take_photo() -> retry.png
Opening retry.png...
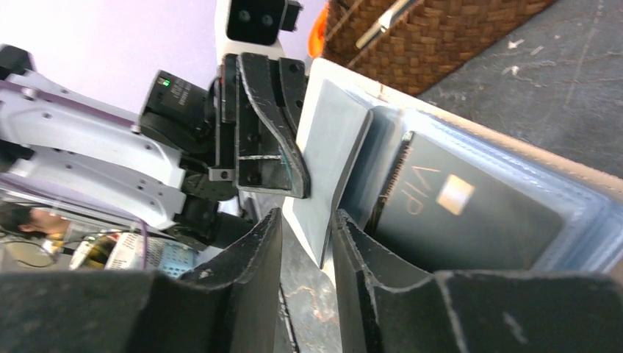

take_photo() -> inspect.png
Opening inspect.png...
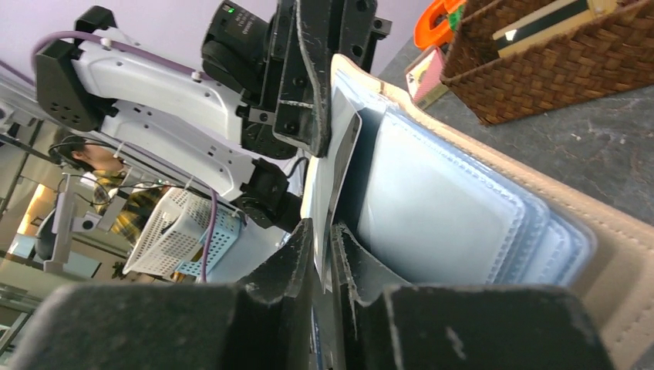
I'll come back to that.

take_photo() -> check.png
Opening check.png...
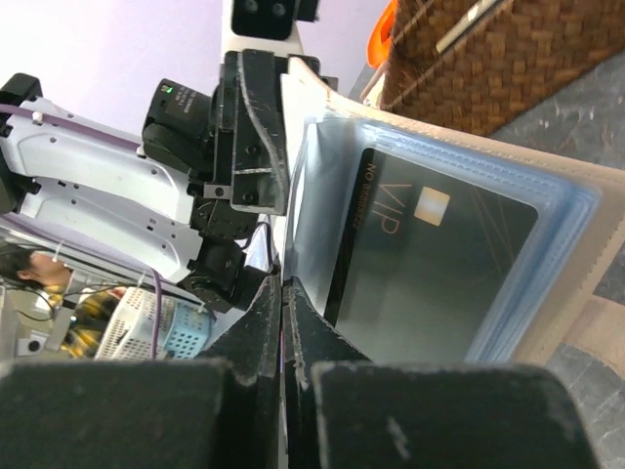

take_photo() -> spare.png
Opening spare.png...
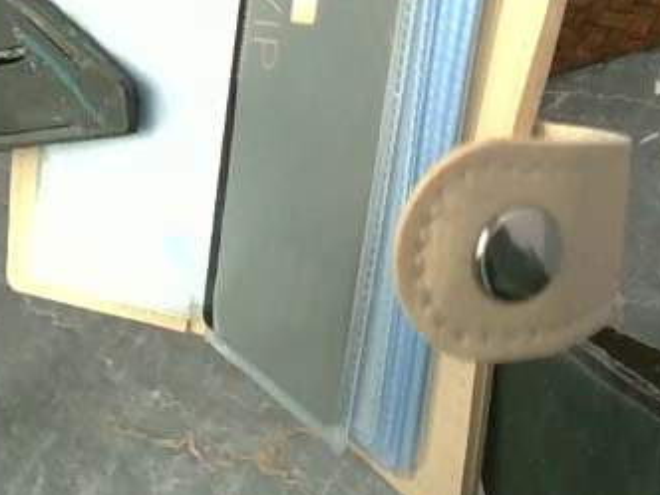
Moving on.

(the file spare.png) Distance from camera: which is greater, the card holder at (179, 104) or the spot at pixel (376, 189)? the card holder at (179, 104)
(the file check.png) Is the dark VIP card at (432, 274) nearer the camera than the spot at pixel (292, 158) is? yes
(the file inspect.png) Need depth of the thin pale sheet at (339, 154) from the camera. ~0.140 m
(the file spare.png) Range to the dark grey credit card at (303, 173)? ~0.159 m
